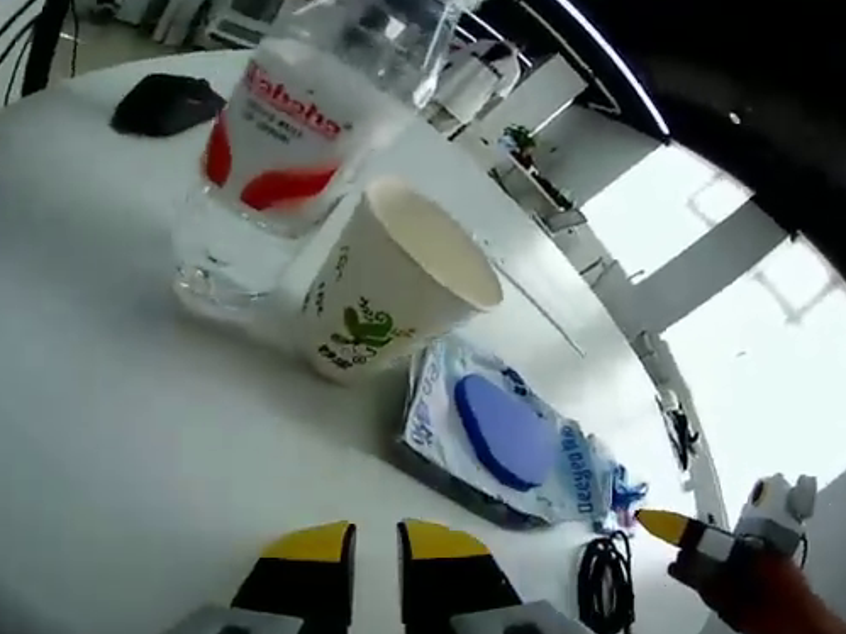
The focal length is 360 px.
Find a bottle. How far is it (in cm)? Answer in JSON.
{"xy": [331, 87], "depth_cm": 7.1}
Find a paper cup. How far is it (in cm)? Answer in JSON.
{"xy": [404, 275], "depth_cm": 11.8}
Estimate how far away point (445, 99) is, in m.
2.04
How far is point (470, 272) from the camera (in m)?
0.16
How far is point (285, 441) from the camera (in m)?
0.14
